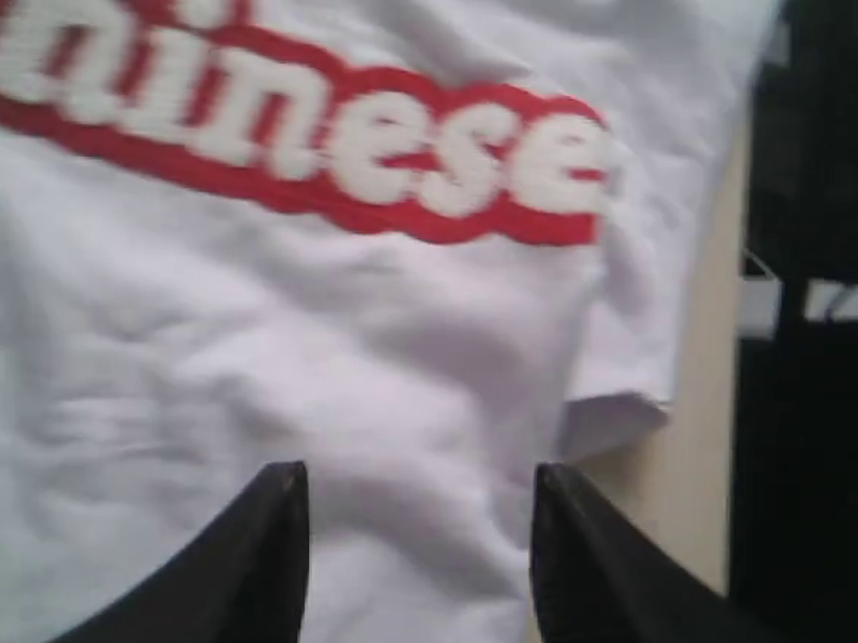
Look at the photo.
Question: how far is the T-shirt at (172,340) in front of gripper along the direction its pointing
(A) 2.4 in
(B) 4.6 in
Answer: B

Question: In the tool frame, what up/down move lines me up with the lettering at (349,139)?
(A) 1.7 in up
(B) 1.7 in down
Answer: A

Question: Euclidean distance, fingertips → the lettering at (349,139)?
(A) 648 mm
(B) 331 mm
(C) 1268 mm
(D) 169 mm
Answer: D

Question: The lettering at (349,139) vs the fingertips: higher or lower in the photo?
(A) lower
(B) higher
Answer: B

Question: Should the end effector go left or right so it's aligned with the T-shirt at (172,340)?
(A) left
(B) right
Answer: A

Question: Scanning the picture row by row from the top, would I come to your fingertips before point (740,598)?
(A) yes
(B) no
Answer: A

